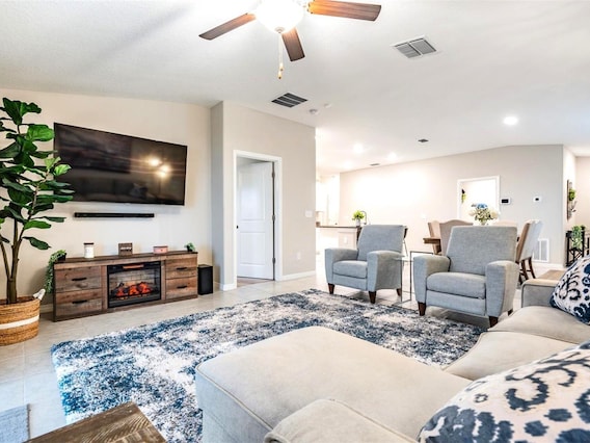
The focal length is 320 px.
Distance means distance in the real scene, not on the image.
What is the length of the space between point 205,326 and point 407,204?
7382 mm

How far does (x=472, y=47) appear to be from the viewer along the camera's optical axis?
304 cm

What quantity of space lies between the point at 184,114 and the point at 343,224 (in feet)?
23.5

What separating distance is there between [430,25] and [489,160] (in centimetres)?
580

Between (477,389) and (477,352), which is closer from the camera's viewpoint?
(477,389)

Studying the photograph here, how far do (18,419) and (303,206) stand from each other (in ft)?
14.9

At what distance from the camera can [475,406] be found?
50 centimetres

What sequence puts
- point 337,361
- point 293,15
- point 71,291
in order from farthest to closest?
point 71,291
point 293,15
point 337,361

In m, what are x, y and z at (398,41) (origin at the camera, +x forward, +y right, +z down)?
(2.96, 0.97, -1.68)

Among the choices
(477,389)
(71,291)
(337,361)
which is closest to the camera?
(477,389)

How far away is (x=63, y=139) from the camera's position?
355 cm

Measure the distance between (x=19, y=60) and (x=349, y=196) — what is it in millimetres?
8840

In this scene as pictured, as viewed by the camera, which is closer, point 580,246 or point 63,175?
point 63,175

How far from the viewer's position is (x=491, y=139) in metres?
6.56

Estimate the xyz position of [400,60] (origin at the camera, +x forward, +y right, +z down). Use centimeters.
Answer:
(334, 111, -169)

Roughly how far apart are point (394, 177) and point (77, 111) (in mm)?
7783

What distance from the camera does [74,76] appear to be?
339cm

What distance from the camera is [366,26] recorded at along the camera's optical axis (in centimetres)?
275

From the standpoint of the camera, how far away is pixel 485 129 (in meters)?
5.79

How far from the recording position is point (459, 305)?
2910 millimetres

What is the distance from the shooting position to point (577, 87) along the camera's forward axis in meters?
3.88

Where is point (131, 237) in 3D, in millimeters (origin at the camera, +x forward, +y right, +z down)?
(4182, -2140, 211)
